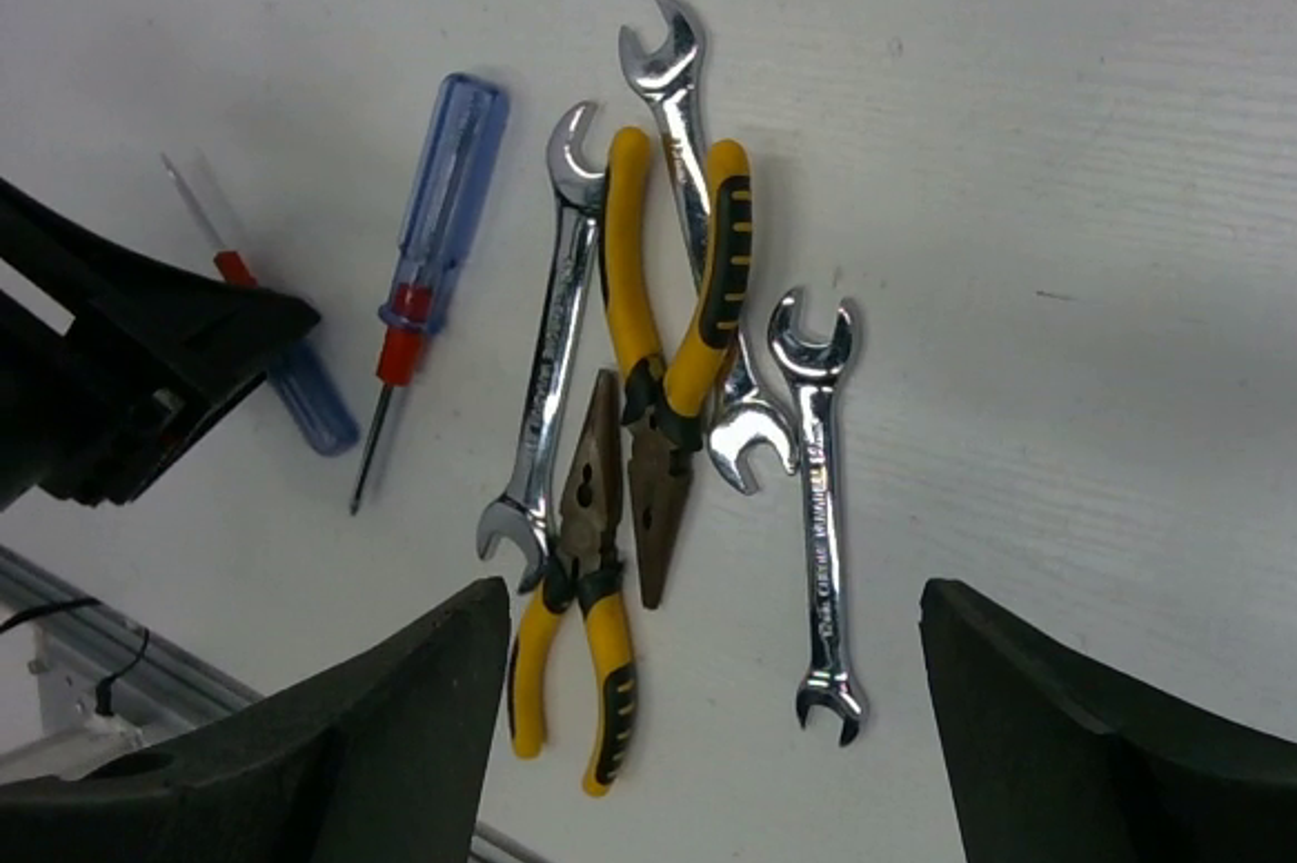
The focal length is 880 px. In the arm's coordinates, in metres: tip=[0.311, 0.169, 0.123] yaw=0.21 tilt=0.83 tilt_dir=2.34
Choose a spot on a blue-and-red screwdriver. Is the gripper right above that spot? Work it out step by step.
Blue-and-red screwdriver: at (472, 107)
Going straight down, the gripper lands at: (934, 477)
Gap right in the image ≈ -0.158 m
Gap up in the image ≈ 0.121 m
Image right, in the arm's axes = (cos(yaw), sin(yaw)) = (cos(0.21), sin(0.21)) = (0.978, 0.208)
Image up, in the arm's axes = (-sin(yaw), cos(yaw)) = (-0.208, 0.978)
Move = gap right · image right + gap up · image up = -0.158 · (0.978, 0.208) + 0.121 · (-0.208, 0.978) = (-0.180, 0.085) m
Target = tip + move = (0.311, 0.169) + (-0.180, 0.085) = (0.131, 0.254) m
Length of the move = √((-0.180)² + 0.085²) = 0.199 m
Lined up (within 0.02 m)? 0.199 ≥ 0.02, so no
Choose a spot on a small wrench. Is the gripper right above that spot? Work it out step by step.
Small wrench: at (813, 368)
Going straight down, the gripper lands at: (934, 477)
Gap right in the image ≈ -0.037 m
Gap up in the image ≈ 0.031 m
Image right, in the arm's axes = (cos(yaw), sin(yaw)) = (cos(0.21), sin(0.21)) = (0.978, 0.208)
Image up, in the arm's axes = (-sin(yaw), cos(yaw)) = (-0.208, 0.978)
Move = gap right · image right + gap up · image up = -0.037 · (0.978, 0.208) + 0.031 · (-0.208, 0.978) = (-0.043, 0.023) m
Target = tip + move = (0.311, 0.169) + (-0.043, 0.023) = (0.268, 0.192) m
Length of the move = √((-0.043)² + 0.023²) = 0.049 m
Lined up (within 0.02 m)? 0.049 ≥ 0.02, so no
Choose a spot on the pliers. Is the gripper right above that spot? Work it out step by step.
Pliers: at (664, 392)
Going straight down, the gripper lands at: (934, 477)
Gap right in the image ≈ -0.086 m
Gap up in the image ≈ 0.023 m
Image right, in the arm's axes = (cos(yaw), sin(yaw)) = (cos(0.21), sin(0.21)) = (0.978, 0.208)
Image up, in the arm's axes = (-sin(yaw), cos(yaw)) = (-0.208, 0.978)
Move = gap right · image right + gap up · image up = -0.086 · (0.978, 0.208) + 0.023 · (-0.208, 0.978) = (-0.089, 0.005) m
Target = tip + move = (0.311, 0.169) + (-0.089, 0.005) = (0.222, 0.174) m
Length of the move = √((-0.089)² + 0.005²) = 0.089 m
Lined up (within 0.02 m)? 0.089 ≥ 0.02, so no
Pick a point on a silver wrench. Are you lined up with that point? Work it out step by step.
Silver wrench: at (521, 512)
Going straight down, the gripper lands at: (934, 477)
Gap right in the image ≈ -0.158 m
Gap up in the image ≈ -0.026 m
Image right, in the arm's axes = (cos(yaw), sin(yaw)) = (cos(0.21), sin(0.21)) = (0.978, 0.208)
Image up, in the arm's axes = (-sin(yaw), cos(yaw)) = (-0.208, 0.978)
Move = gap right · image right + gap up · image up = -0.158 · (0.978, 0.208) + (-0.026) · (-0.208, 0.978) = (-0.149, -0.058) m
Target = tip + move = (0.311, 0.169) + (-0.149, -0.058) = (0.162, 0.111) m
Length of the move = √((-0.149)² + (-0.058)²) = 0.160 m
Lined up (within 0.02 m)? 0.160 ≥ 0.02, so no
